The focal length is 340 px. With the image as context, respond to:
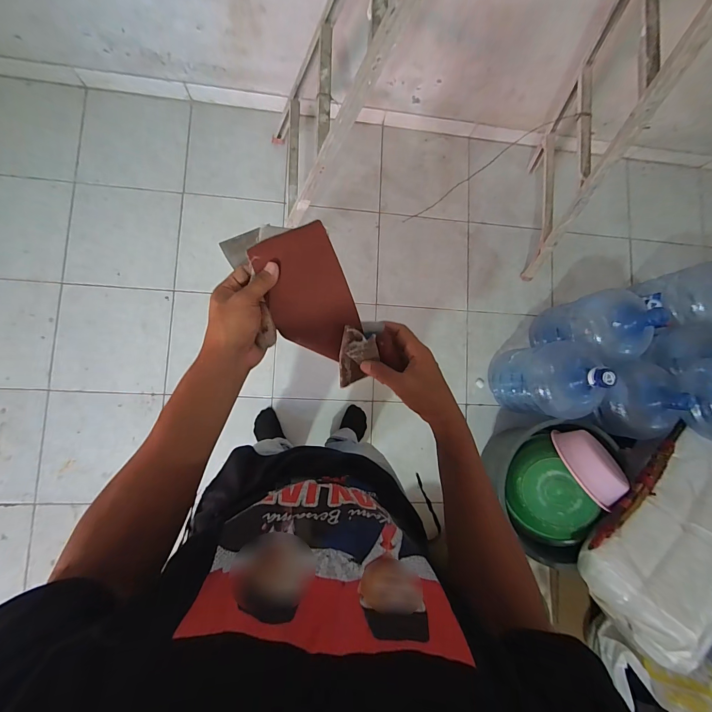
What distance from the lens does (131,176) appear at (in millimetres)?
1402

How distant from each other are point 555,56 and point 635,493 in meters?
1.45

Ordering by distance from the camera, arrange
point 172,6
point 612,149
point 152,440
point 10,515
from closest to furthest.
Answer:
point 152,440 → point 612,149 → point 172,6 → point 10,515

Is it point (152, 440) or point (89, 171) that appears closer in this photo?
point (152, 440)

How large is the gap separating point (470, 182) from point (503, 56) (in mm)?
443

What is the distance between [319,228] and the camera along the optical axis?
419 mm

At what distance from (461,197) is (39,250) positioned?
1.73 m

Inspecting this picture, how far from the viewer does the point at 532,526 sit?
43.94 inches

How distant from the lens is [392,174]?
5.009 ft

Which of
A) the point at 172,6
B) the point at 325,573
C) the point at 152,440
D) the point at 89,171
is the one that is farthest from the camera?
the point at 89,171

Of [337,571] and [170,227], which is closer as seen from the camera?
[337,571]

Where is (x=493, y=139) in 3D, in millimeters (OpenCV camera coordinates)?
(634, -993, 1585)

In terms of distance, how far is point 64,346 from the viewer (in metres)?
1.30

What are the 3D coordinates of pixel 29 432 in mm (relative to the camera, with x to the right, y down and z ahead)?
(-1187, 278, 1255)

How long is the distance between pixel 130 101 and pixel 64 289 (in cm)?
80.9

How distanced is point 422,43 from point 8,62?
159.2 centimetres

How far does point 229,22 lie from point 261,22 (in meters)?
0.11

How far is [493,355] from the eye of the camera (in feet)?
4.97

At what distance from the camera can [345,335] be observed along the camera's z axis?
431 mm

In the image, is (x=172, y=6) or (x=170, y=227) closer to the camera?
(x=172, y=6)

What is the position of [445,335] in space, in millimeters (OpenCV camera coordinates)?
(372, -86, 1440)

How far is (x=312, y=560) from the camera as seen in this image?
0.30 m

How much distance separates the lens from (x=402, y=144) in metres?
1.56
